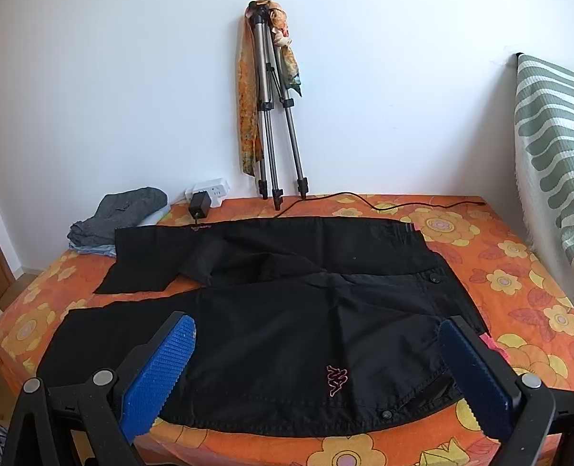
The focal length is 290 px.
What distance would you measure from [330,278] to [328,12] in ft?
1.89

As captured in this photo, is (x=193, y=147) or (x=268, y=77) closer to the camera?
(x=268, y=77)

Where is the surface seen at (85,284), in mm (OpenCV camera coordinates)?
(-421, 104, 500)

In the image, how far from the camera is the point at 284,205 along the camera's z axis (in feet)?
2.33

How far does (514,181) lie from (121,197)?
108.5 cm

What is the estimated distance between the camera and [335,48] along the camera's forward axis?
1.850 feet

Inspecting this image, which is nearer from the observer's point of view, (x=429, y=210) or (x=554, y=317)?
(x=554, y=317)

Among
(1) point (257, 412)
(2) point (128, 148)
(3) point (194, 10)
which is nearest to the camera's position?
(1) point (257, 412)

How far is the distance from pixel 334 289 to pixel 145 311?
28.4cm

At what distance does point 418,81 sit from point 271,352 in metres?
0.63

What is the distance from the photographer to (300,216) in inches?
25.43

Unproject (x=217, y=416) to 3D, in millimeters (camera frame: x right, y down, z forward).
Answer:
(-72, 180, 243)

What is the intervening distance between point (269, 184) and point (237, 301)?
1.376 feet

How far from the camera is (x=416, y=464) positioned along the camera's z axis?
175 millimetres

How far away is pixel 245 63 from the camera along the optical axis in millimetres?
592

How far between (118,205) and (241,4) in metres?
0.60

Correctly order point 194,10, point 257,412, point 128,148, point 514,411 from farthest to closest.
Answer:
point 128,148 → point 194,10 → point 257,412 → point 514,411

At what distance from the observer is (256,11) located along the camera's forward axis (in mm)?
509

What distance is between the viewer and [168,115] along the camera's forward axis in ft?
2.32

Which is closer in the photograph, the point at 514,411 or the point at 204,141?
the point at 514,411

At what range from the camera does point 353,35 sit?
54.1 centimetres

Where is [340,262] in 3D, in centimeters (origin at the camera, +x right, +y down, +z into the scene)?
(8.3, 4.7, 45.1)

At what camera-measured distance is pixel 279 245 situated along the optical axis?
0.50 metres
